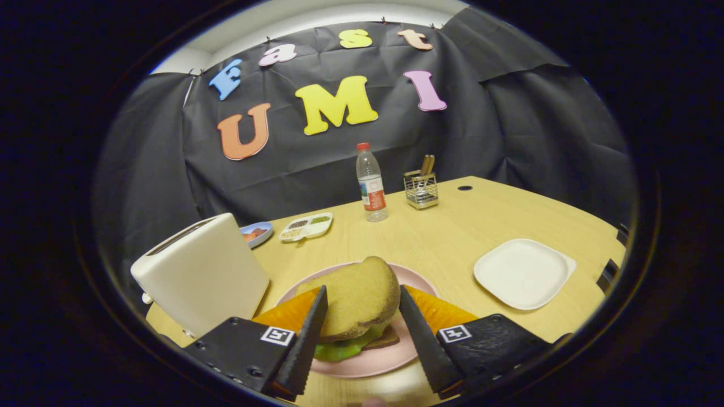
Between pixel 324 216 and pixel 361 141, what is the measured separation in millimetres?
447

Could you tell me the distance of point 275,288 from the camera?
267 mm

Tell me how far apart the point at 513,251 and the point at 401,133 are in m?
0.769

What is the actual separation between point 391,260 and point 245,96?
110.6cm

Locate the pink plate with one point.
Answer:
(367, 364)

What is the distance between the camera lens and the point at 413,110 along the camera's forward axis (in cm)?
76.8

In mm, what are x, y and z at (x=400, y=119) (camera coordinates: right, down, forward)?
(159, -483, 781)

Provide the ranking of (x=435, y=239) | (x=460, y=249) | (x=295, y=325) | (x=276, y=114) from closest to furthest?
(x=295, y=325) → (x=460, y=249) → (x=435, y=239) → (x=276, y=114)

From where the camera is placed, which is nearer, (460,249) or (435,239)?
(460,249)

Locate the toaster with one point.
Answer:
[201, 275]

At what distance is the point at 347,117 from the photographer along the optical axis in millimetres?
763

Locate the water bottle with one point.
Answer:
(371, 182)

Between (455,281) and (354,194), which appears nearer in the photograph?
(455,281)

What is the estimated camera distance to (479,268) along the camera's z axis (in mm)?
205

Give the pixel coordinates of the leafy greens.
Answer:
(342, 349)

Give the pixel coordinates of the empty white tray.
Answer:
(524, 272)

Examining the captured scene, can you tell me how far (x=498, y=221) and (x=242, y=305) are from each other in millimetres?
502

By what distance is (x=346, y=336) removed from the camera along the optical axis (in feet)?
0.322

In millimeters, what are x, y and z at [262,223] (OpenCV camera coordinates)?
(-400, 72, 608)

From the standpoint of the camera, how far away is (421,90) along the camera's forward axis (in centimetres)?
73.3

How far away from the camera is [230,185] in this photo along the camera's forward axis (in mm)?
722

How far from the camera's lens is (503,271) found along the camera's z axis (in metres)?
0.184
